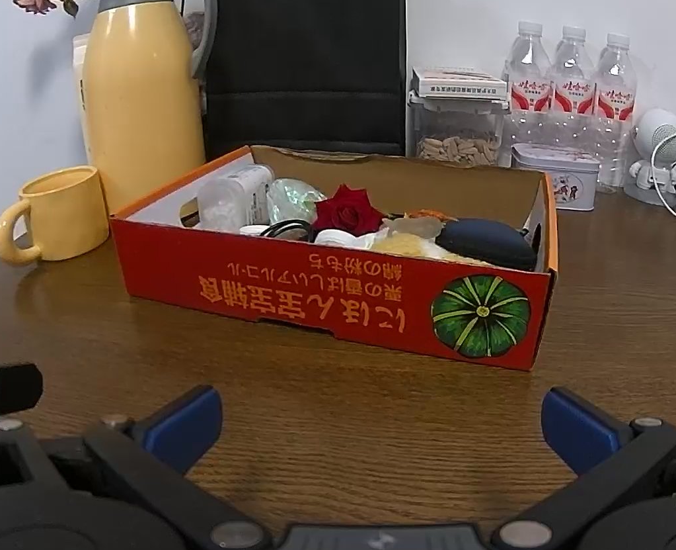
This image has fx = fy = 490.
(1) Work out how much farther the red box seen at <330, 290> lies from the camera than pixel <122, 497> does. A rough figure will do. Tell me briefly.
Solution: It's 24 cm deeper.
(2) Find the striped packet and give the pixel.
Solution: I can't spot any striped packet.
